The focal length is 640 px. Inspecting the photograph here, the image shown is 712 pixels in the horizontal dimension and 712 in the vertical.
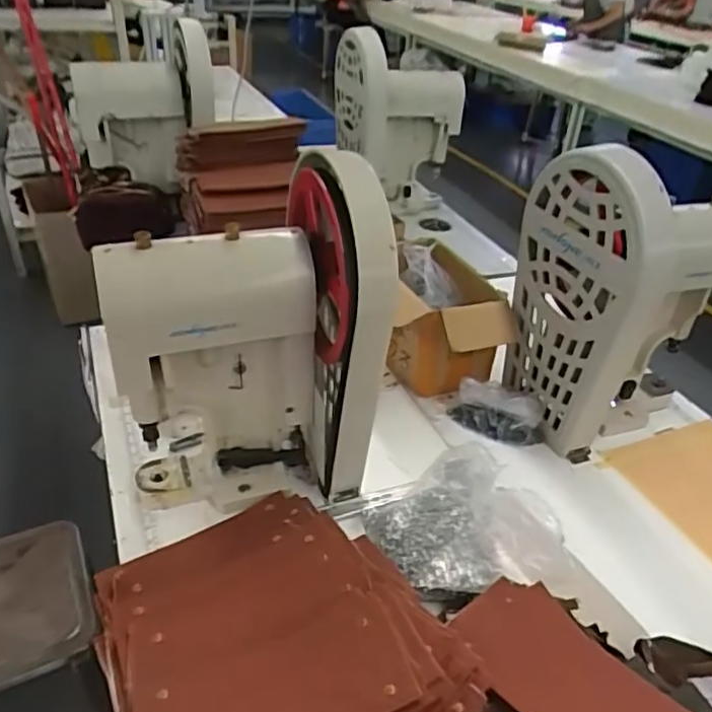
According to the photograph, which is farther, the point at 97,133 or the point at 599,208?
the point at 97,133

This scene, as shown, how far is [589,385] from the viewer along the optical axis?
94.4 cm

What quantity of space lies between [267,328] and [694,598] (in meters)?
0.661

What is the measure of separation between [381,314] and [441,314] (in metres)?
0.303

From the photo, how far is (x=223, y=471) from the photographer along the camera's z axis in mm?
869

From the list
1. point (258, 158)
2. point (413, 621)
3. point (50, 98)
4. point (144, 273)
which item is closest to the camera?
point (413, 621)

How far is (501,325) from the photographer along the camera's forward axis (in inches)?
40.94

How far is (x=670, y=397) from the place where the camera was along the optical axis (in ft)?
3.676

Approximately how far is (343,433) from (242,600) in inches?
10.10

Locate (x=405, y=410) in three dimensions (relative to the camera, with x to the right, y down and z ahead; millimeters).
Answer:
(86, 94, 1104)

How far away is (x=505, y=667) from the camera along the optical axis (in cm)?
64.5

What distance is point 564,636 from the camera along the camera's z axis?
2.205 feet

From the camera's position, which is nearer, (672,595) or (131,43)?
(672,595)

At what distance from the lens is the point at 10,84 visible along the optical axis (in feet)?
7.828

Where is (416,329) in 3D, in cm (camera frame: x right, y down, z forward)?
(10.2, -4.5, 106.6)

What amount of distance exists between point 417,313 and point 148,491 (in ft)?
1.561

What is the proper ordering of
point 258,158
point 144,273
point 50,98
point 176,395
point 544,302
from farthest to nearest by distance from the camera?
1. point 50,98
2. point 258,158
3. point 544,302
4. point 176,395
5. point 144,273

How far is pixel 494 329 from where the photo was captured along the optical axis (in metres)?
1.038

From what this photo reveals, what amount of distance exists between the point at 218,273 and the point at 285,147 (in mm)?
775

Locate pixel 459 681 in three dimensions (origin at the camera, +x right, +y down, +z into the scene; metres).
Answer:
(0.103, 0.321, 0.623)

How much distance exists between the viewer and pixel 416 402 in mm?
1103

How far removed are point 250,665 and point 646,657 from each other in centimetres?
42.1

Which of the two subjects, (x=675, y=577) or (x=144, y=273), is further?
(x=675, y=577)
